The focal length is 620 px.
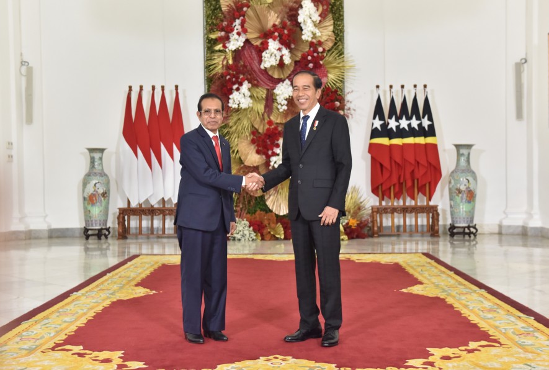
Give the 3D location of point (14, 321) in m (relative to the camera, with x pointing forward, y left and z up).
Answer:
(4.33, 1.81, -0.95)

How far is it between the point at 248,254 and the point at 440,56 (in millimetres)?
4970

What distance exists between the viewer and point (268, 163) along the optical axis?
32.6ft

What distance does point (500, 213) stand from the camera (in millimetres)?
10320

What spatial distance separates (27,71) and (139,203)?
2.93 metres

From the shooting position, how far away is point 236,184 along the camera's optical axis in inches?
149

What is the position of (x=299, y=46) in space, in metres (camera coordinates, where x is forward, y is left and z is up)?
(10.09, -0.41, 2.24)

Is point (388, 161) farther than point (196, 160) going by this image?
Yes

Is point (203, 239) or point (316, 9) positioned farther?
point (316, 9)

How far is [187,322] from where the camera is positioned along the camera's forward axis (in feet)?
12.4

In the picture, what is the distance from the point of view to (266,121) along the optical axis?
10.0m

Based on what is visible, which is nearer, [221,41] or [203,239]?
[203,239]

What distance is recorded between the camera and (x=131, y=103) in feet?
34.6

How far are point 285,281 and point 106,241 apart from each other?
15.0 feet

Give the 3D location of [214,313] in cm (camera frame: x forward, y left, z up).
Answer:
(388, 38, -80)

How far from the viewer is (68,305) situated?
488cm

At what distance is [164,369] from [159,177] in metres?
7.05

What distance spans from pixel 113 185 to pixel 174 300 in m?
5.79

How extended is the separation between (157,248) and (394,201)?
3.96m

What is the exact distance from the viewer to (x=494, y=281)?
19.0 ft

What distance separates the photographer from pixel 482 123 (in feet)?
33.9
